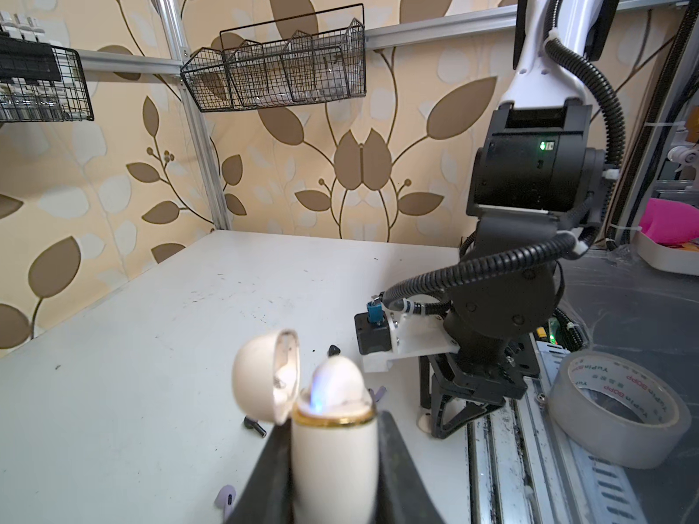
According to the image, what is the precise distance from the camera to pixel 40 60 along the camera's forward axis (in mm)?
372

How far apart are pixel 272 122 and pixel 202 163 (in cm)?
25.6

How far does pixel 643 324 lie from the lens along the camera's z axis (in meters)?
0.45

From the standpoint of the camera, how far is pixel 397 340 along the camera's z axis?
26.6cm

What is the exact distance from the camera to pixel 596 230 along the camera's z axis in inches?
8.27

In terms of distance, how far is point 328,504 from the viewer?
6.4 cm

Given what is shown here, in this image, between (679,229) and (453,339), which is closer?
(453,339)

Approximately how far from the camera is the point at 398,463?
0.07m

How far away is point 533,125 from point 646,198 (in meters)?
0.55

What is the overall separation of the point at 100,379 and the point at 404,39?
75.6 cm

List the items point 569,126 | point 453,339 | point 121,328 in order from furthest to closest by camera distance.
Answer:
1. point 121,328
2. point 453,339
3. point 569,126

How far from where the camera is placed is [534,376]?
37.3 centimetres

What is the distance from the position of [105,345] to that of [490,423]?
1.892 feet

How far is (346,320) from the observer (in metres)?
0.49

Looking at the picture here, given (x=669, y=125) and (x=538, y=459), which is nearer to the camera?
(x=538, y=459)

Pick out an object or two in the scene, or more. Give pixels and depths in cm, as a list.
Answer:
- cream charging case [334, 453]: 6.4 cm
- cream earbud [337, 377]: 7.5 cm

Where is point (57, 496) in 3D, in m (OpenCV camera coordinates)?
(-0.292, 0.218, 0.278)

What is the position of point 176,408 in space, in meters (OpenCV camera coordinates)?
(-0.219, 0.172, 0.357)
